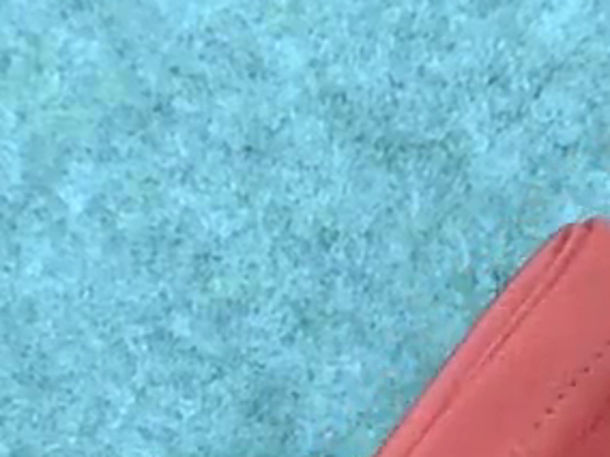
Depth estimate for pixel [574, 149], please. Roughly is fine.
~15 cm
Depth estimate for pixel [527, 372], please. Roughly is fine.
~13 cm
Depth estimate for pixel [147, 327], please. Roughly is fine.
~14 cm
